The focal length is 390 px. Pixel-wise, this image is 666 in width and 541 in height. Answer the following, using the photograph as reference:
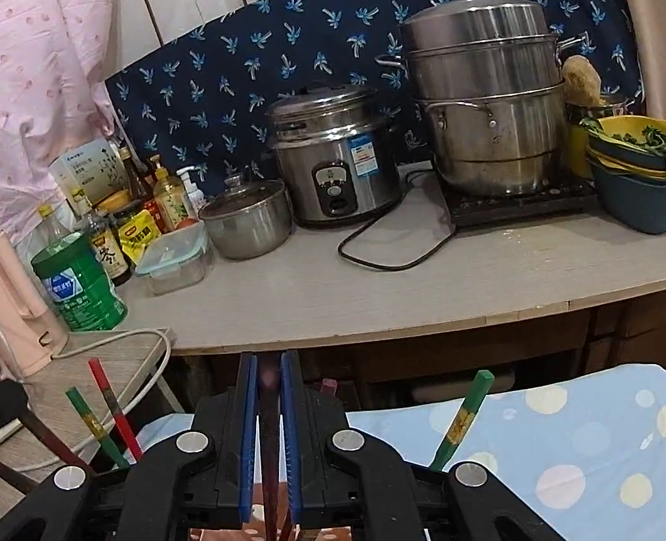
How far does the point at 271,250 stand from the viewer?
780mm

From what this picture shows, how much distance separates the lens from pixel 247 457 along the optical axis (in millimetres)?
76

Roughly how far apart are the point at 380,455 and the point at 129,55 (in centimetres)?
129.4

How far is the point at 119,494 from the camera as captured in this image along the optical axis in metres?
0.062

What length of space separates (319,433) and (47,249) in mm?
728

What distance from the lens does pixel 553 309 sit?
44.4 centimetres

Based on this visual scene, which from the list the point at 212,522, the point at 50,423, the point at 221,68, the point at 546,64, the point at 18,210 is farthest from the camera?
the point at 221,68

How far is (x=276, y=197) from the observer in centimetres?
75.7

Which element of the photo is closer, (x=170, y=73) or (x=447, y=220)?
(x=447, y=220)

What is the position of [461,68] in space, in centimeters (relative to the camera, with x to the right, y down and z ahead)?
(20.5, -30.0, 52.1)

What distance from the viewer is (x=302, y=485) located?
2.73 inches

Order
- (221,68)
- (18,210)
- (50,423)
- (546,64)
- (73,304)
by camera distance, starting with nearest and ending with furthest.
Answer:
(50,423) < (546,64) < (73,304) < (18,210) < (221,68)

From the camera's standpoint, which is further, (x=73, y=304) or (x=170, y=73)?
(x=170, y=73)

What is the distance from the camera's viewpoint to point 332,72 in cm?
86.9

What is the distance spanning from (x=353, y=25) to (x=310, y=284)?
0.623 metres

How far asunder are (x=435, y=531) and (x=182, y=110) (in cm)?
111.9

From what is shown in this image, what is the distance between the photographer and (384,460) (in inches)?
2.87

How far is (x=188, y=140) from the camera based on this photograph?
1030 millimetres

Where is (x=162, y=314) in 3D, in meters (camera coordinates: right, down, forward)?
(-0.303, 0.080, 0.660)

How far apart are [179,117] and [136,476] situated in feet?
3.643

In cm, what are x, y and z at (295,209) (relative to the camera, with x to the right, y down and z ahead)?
(-7.7, -12.7, 81.3)

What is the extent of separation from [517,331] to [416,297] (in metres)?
0.201

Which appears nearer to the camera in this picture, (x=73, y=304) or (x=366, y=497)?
(x=366, y=497)
